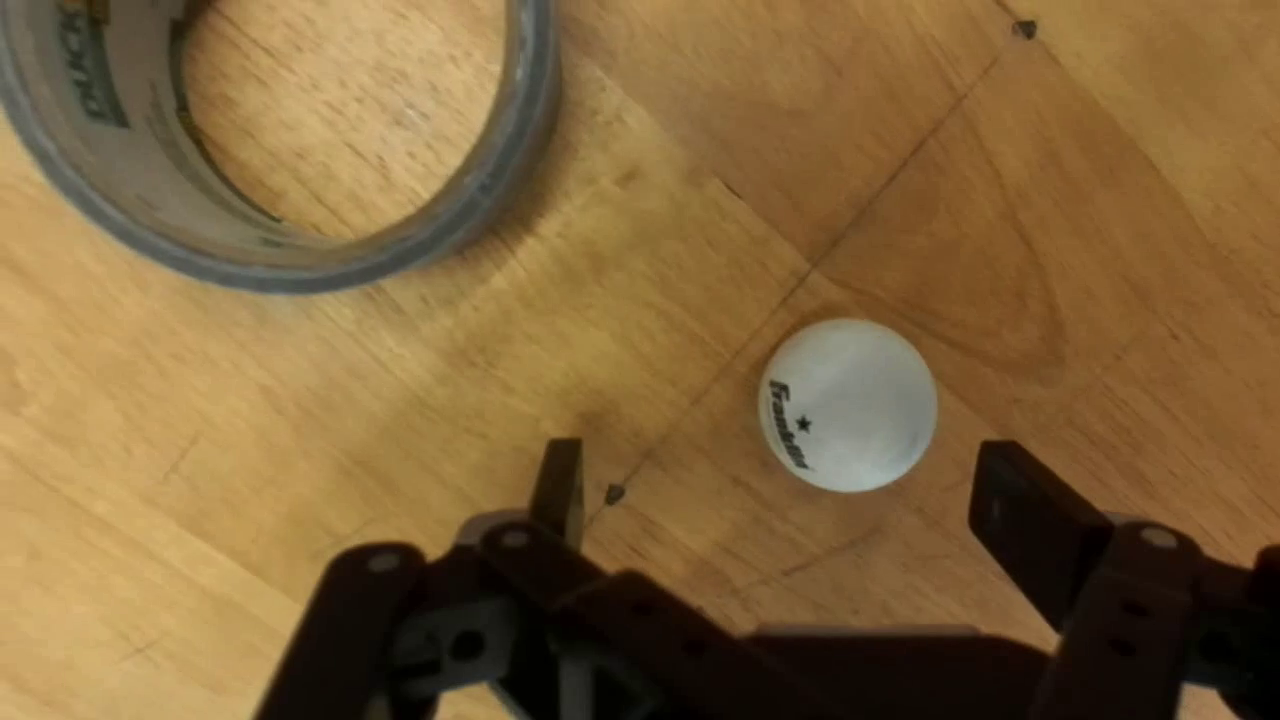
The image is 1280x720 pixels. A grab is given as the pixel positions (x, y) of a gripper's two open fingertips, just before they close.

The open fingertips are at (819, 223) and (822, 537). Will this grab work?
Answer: Yes

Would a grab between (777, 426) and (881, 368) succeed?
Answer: No

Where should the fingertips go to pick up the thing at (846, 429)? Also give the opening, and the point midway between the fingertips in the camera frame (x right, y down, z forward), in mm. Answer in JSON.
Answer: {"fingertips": [[750, 484], [903, 287]], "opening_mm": 62, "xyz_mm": [45, 6, 182]}

